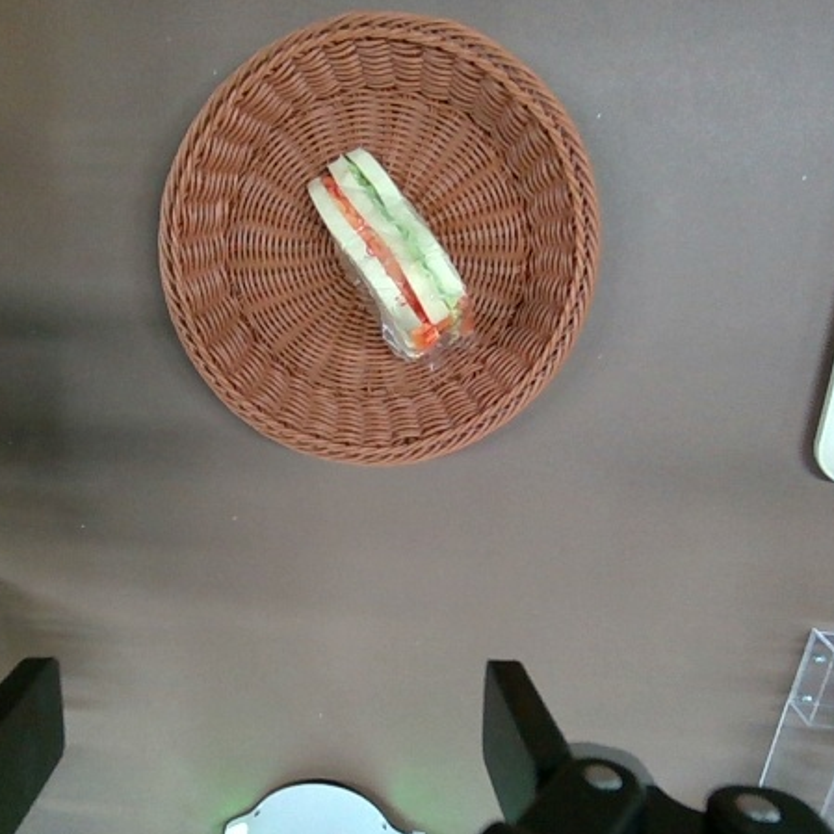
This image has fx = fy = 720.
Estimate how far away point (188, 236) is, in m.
0.500
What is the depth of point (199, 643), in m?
0.658
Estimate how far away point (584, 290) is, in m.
0.473
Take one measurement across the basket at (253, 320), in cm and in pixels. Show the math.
Physical span ≈ 29.1 cm
Edge pixels: (158, 238), (599, 238)
Span in the image = 599 − 158 = 441 px
